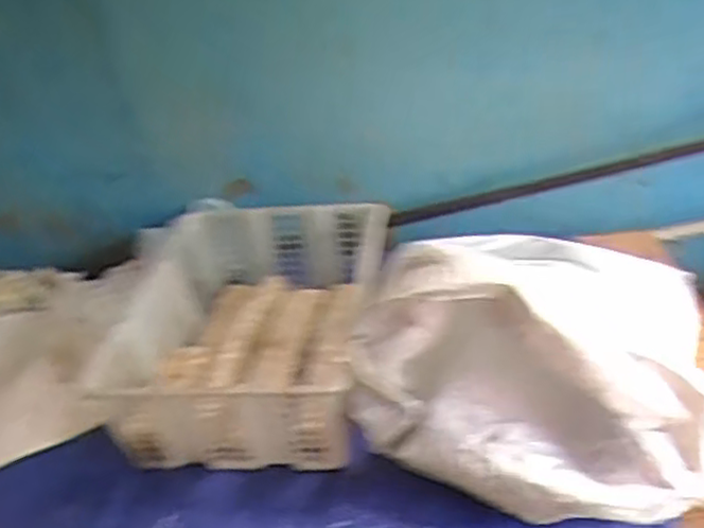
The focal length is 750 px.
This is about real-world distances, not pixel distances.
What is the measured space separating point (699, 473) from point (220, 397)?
552mm

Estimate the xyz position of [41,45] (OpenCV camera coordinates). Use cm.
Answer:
(-49.6, -35.0, 119.6)

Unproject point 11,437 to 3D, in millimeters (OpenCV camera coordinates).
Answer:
(-509, 259, 1115)

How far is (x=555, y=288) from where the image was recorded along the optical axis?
1066mm

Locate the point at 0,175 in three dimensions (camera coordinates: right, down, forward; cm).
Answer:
(-66.0, -16.6, 140.4)

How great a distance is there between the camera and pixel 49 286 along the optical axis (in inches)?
54.16

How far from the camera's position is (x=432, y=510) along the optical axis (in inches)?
35.63

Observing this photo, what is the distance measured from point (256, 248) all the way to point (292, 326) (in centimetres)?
18.3

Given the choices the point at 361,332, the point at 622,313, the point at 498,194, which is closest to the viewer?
the point at 361,332

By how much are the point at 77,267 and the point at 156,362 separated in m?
0.515

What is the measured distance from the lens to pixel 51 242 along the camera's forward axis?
146.5 cm

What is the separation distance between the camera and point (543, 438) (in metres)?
0.874

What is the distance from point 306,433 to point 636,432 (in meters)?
0.397

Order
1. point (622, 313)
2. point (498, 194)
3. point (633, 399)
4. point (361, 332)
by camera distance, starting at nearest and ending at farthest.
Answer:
point (633, 399)
point (361, 332)
point (622, 313)
point (498, 194)

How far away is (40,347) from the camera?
1262mm

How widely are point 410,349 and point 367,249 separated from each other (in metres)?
0.317

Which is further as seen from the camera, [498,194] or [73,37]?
[498,194]

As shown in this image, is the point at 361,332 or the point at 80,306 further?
the point at 80,306

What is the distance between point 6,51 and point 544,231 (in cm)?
96.5

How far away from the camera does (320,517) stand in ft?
3.054

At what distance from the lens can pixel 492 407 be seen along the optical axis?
2.935ft

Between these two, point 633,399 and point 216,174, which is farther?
point 216,174

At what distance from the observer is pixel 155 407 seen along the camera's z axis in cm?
94.1
